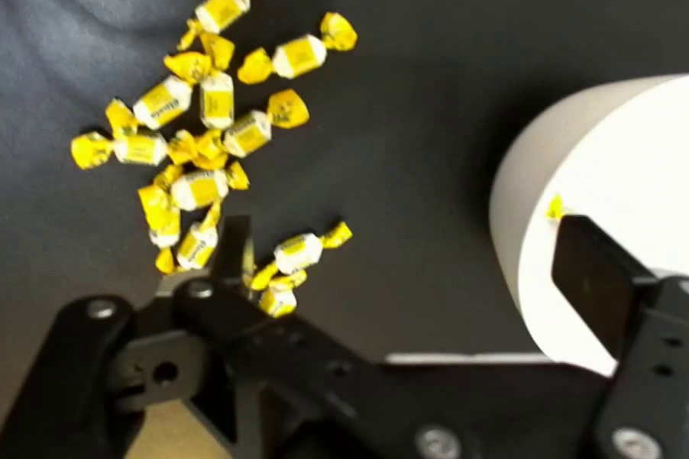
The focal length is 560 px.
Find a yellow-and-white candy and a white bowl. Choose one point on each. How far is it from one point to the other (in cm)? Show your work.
Yellow-and-white candy: pixel (162, 105), depth: about 26.0 cm
White bowl: pixel (657, 150), depth: about 32.5 cm
Offset in the image plane: about 27.1 cm
Depth offset = 32.5 - 26.0 = 6.5 cm
Straight-line distance = sqrt(offset in the image plane^2 + depth offset^2) = sqrt(27.1^2 + 6.5^2) = 27.9 cm
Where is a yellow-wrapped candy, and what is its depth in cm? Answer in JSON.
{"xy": [226, 5], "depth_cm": 24.7}
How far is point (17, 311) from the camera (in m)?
0.293
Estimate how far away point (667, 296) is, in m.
0.113
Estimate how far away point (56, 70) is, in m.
0.253
